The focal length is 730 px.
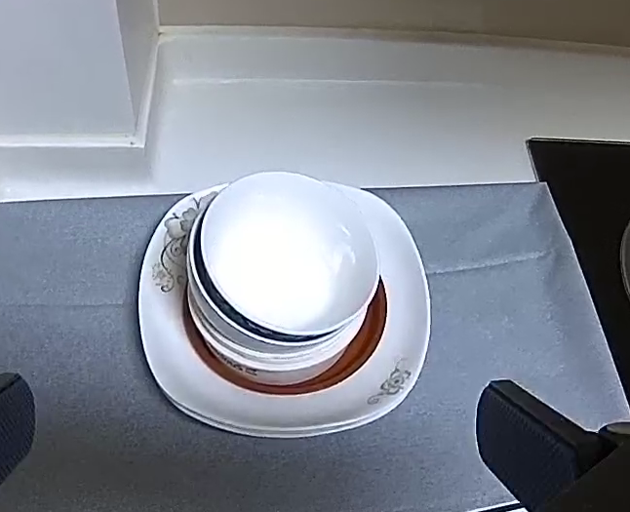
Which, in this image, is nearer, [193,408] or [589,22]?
[193,408]

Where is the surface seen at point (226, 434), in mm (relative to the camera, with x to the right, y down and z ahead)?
(-61, 126, 506)

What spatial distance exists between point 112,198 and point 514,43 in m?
0.420

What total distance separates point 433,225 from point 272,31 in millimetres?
244

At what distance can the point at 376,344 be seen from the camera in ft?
1.733

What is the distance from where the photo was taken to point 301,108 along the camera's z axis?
27.58 inches

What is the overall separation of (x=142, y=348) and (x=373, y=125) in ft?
1.019

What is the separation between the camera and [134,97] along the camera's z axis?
1.894 ft

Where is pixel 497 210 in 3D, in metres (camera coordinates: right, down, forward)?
(0.162, -0.039, 0.639)

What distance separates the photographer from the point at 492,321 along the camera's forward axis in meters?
0.575

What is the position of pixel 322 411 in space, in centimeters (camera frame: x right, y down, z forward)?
(0.6, 10.8, 50.5)

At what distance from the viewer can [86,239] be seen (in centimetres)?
58.3

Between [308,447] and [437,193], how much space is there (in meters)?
0.260

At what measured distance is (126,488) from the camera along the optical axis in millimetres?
476

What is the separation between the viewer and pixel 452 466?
1.655ft

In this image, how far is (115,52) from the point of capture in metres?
0.525

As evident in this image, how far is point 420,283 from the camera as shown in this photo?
55.0 centimetres

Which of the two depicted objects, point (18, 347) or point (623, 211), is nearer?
point (18, 347)

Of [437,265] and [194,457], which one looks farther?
[437,265]

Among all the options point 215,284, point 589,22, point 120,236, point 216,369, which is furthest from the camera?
point 589,22

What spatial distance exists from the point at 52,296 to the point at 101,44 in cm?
20.0

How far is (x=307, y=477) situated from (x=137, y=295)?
19.3 cm

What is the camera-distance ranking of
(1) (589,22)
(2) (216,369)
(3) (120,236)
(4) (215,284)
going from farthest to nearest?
(1) (589,22), (3) (120,236), (2) (216,369), (4) (215,284)
